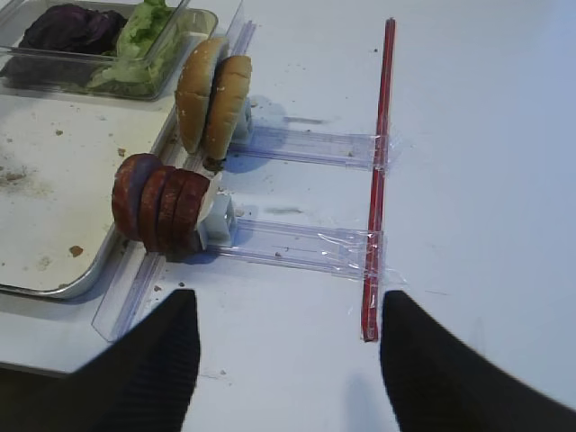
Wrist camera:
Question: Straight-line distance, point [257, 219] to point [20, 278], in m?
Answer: Approx. 0.170 m.

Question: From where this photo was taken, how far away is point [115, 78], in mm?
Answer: Approx. 406 mm.

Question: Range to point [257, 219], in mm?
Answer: Approx. 344 mm.

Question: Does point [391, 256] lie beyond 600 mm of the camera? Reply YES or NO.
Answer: NO.

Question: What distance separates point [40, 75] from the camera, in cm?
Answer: Approx. 42.8 cm.

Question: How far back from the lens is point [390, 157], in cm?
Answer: Approx. 38.1 cm.

